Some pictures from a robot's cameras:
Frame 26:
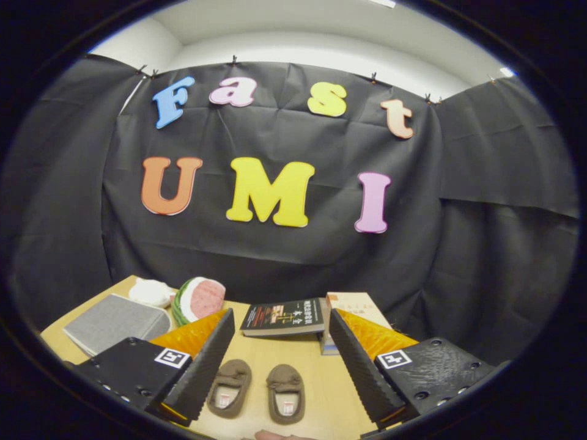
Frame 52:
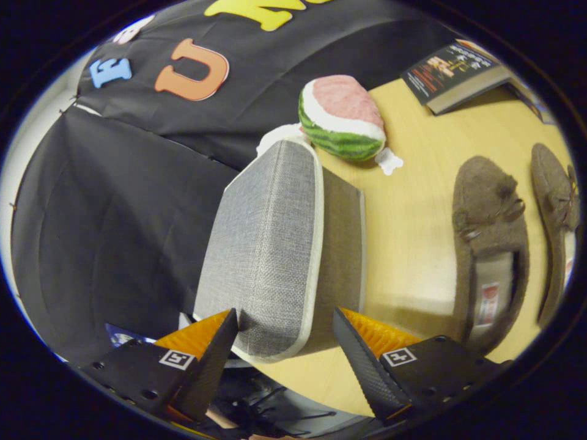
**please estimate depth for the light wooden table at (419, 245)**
~8.7 in

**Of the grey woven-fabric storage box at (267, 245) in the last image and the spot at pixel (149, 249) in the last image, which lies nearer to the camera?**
The grey woven-fabric storage box at (267, 245) in the last image

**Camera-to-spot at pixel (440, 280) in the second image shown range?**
~6.9 in

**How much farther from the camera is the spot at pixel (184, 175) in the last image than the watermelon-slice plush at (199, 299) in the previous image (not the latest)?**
14.2 in

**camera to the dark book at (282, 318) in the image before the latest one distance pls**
~21.5 in

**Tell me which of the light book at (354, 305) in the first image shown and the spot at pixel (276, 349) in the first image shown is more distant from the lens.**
The light book at (354, 305) in the first image shown

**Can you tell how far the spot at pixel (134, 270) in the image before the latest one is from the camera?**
~31.5 in

